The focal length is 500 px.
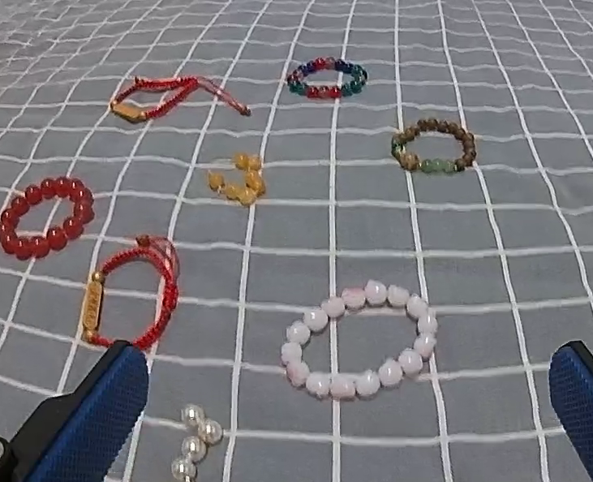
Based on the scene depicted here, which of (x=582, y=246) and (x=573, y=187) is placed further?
(x=573, y=187)

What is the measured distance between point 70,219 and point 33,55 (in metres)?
0.314

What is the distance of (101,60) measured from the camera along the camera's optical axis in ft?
1.544

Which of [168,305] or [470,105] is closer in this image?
[168,305]

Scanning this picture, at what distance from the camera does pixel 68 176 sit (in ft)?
1.142

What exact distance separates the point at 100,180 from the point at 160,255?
0.091 meters

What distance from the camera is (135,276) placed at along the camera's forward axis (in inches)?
11.36

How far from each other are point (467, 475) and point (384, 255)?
0.133 metres

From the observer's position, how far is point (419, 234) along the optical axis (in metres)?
0.290

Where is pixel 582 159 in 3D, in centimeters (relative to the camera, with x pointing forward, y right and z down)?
(32.5, 21.3, -5.9)

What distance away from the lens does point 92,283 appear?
0.929 feet

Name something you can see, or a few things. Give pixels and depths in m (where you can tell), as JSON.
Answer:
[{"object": "red bead bracelet", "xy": [46, 217]}, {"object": "pale pink bead bracelet", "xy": [358, 341]}, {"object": "gold tube", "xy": [130, 293], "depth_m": 0.282}, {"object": "multicolour bead bracelet", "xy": [326, 80]}, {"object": "bed", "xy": [503, 20], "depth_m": 0.501}, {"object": "brown-green bead bracelet", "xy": [435, 157]}]

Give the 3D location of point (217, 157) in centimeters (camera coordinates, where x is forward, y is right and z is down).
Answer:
(35.2, -5.8, -5.9)

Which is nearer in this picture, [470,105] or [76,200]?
[76,200]

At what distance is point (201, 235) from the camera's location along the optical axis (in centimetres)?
30.3

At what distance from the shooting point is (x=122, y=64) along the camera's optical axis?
455mm

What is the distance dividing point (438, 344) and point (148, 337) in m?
0.154

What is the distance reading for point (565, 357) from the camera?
0.097 meters
